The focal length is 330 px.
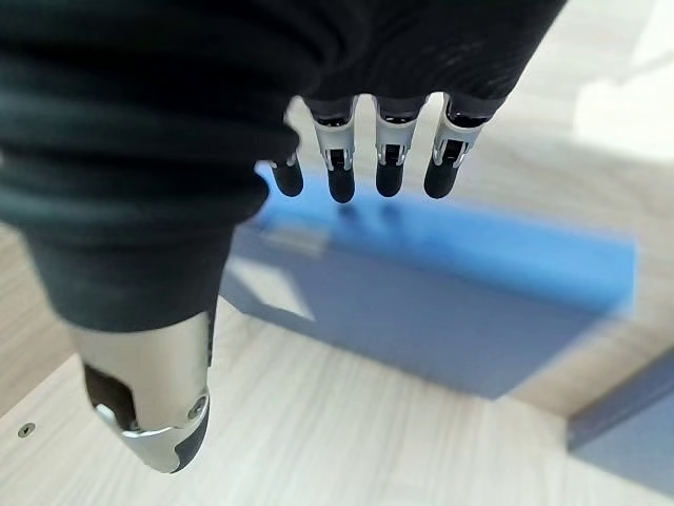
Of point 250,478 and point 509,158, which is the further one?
point 250,478

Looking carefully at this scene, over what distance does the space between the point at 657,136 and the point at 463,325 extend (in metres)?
0.142

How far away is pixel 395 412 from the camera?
12.24 inches

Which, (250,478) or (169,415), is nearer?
(169,415)

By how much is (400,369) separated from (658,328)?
0.656 feet

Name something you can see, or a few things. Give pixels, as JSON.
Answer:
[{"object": "blue folder", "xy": [441, 305]}]

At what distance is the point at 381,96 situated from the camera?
0.094 metres

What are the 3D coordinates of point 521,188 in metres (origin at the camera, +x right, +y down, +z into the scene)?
(0.132, -0.053, 0.220)

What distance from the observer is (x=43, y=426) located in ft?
0.923

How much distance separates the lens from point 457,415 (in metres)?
0.313

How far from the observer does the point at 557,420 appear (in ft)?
1.048

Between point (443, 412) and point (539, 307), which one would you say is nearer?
point (539, 307)

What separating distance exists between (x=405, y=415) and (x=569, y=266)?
0.716ft

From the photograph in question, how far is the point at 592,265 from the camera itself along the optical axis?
0.140 metres

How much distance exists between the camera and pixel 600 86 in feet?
0.558

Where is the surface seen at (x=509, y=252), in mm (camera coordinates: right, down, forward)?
(85, -7, 150)

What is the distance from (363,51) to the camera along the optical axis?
71 millimetres

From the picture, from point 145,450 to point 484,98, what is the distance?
0.422ft
